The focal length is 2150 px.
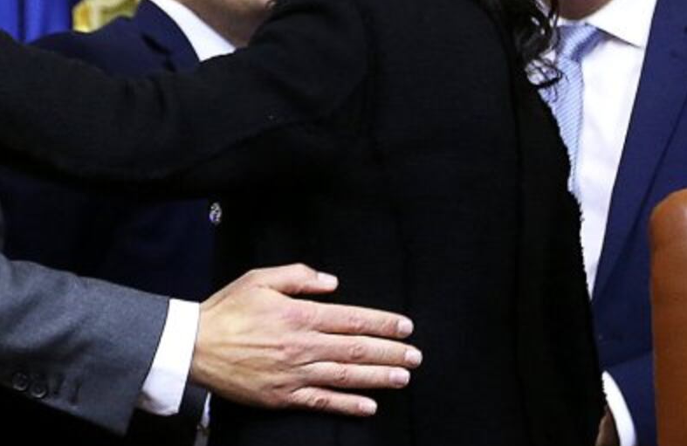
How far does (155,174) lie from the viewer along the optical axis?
1.89m

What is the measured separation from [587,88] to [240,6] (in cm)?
56

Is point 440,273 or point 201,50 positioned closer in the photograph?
point 440,273

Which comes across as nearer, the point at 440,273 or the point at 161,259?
the point at 440,273

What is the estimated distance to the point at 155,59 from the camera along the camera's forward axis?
2880 mm

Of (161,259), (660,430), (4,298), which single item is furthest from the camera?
(161,259)

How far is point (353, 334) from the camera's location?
1.87m

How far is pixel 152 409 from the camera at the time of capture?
7.06 ft

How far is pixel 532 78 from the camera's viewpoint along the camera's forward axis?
2.70 meters

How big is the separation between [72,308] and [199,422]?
210mm

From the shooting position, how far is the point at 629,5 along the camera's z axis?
9.55ft

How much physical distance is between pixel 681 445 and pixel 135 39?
4.49 feet

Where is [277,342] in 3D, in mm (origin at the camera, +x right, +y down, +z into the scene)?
(-58, 104, 1886)

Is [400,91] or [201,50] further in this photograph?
[201,50]

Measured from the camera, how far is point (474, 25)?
78.1 inches

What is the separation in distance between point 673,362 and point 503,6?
473mm

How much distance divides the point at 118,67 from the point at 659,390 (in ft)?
4.20

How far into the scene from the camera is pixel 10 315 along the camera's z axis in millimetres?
2122

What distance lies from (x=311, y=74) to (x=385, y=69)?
70 millimetres

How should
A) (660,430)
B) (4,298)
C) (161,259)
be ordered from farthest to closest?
(161,259) > (4,298) > (660,430)

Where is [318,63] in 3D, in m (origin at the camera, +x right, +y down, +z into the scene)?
(-0.02, -0.14, 1.90)

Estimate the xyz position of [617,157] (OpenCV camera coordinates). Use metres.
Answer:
(0.35, -0.08, 2.78)

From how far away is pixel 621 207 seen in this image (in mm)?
2681
